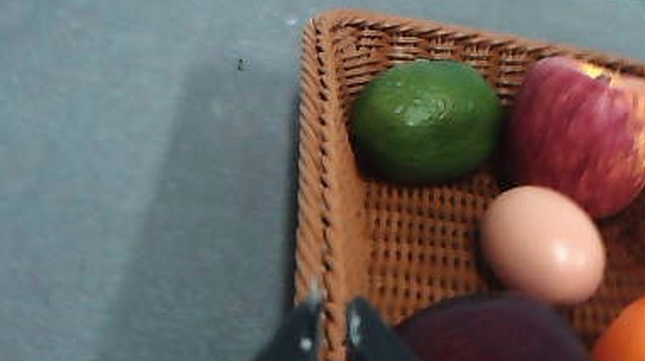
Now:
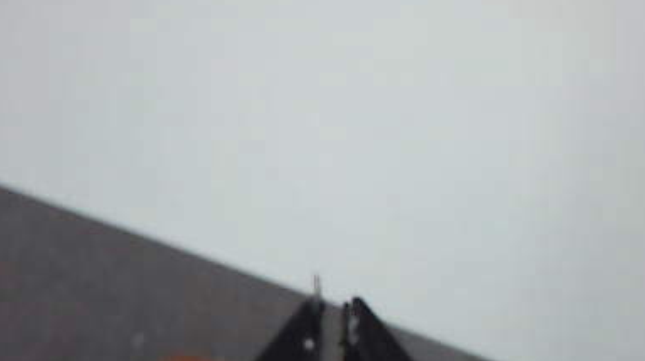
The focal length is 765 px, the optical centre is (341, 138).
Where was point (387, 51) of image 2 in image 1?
out of view
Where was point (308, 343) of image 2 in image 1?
on the gripper
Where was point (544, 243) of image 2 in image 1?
out of view
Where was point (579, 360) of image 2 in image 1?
out of view
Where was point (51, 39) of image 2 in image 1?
out of view
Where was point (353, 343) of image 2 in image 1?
on the gripper
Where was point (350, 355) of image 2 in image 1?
on the gripper
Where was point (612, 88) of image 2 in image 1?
out of view
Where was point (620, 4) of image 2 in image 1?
out of view
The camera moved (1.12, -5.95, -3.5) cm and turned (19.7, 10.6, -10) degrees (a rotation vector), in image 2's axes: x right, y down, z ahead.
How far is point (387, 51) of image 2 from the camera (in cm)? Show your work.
In image 1: out of view, so can't triangulate
Estimated depth ≈ 75.1 cm
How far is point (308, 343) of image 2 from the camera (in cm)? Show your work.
In image 1: it moves with the camera, so can't triangulate
Estimated depth ≈ 10.8 cm
